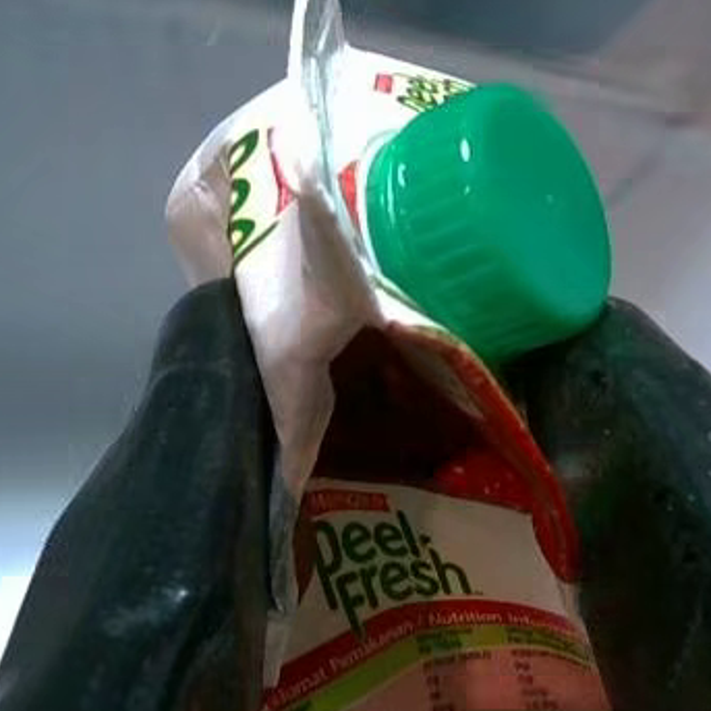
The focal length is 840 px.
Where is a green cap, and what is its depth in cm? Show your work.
Position in the image: (484, 200)
Edges: (430, 110), (546, 342)
Apparent span = √((546 - 430)² + (342 - 110)²) = 259 px
Real span ≈ 2.4 cm
Depth = focal length × real span / apparent span = 840 × 2.4 / 259 = 7.8 cm
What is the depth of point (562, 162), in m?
0.08
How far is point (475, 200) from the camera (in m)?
0.07
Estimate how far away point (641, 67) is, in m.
0.36
